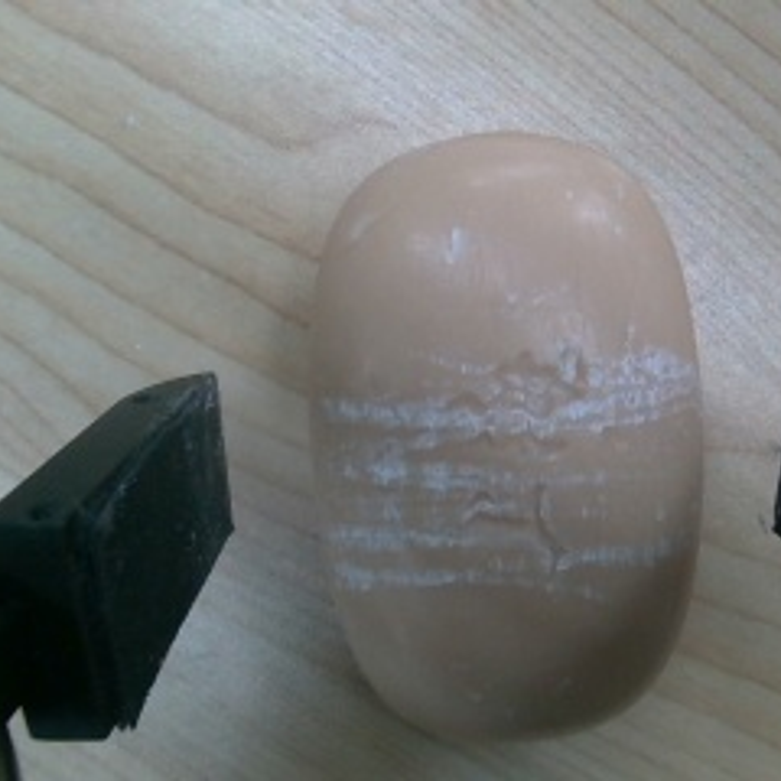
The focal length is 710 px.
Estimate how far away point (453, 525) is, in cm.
9.7
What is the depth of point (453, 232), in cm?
9.5
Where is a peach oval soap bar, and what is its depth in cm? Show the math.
Pixel: (506, 375)
Opposite edges: (507, 135), (507, 737)
Apparent size = 737 - 135 = 602 px
Real size ≈ 8.7 cm
Distance from the camera = focal length · real size / apparent size = 710 · 8.7 / 602 = 10.3 cm
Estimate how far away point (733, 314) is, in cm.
12.2
